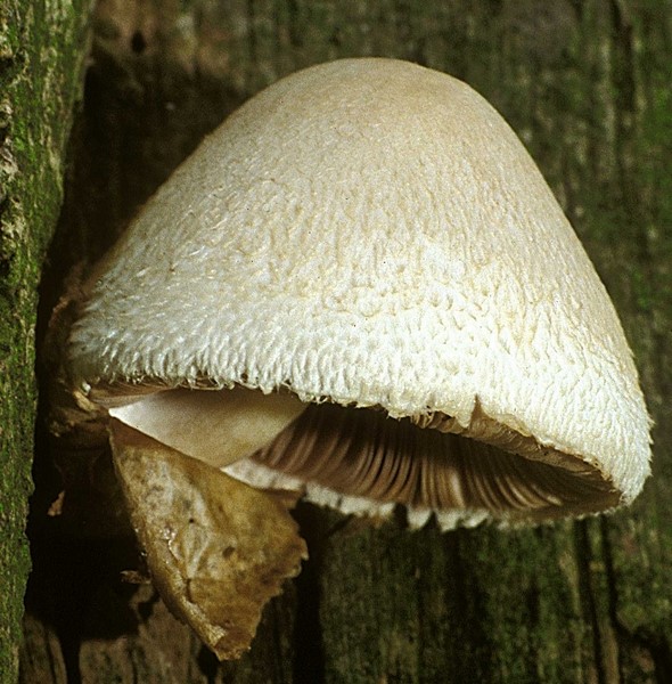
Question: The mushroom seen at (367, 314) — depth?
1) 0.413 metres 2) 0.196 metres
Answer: 2)

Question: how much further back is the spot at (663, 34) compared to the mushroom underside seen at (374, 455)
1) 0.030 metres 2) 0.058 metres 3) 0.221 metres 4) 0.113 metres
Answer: 2)

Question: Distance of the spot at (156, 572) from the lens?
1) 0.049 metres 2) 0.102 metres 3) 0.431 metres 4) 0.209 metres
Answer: 4)

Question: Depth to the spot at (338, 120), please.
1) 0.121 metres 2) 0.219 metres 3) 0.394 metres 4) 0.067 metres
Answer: 2)

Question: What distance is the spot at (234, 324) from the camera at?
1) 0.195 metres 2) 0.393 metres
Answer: 1)

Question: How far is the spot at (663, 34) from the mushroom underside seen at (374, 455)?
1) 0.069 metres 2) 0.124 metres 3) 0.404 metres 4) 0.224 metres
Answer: 2)

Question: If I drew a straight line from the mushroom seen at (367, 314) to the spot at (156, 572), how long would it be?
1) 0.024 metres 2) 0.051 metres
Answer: 2)

